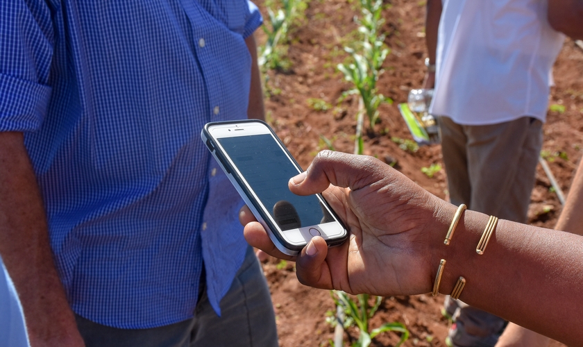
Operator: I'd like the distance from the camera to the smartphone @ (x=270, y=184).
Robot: About 56.2 cm.
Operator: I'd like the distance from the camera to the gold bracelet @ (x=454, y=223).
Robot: About 51.0 cm.
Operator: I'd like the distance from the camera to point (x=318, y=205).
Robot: About 56.9 cm.
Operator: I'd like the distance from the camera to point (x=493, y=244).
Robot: About 50.4 cm.
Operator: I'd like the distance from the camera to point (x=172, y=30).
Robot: About 58.0 cm.
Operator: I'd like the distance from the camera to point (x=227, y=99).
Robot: About 63.1 cm.
